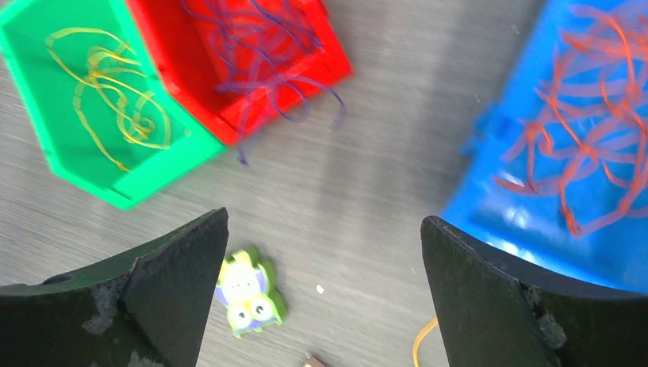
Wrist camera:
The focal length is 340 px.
As far as I can tell, the surface at (530, 227) is 25 cm from the camera.
Seen from the camera, the surface at (59, 233) lies at a depth of 38 cm.
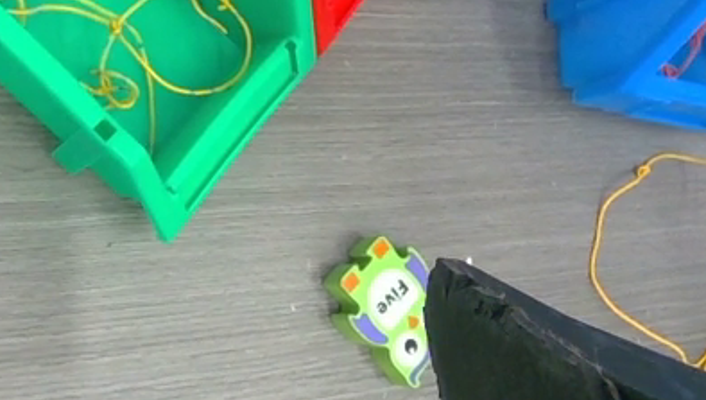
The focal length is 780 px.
As far as I can tell, the surface at (219, 101) is 35 cm from the camera.
Seen from the camera, the surface at (335, 31) lies at a depth of 38 cm.
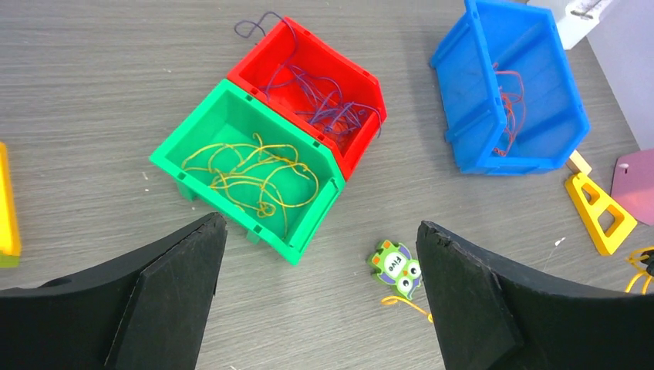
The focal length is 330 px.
As far as I can tell, the surface at (312, 191) is 43 cm from the camera.
Seen from the camera, the surface at (264, 230) lies at a depth of 32 cm.
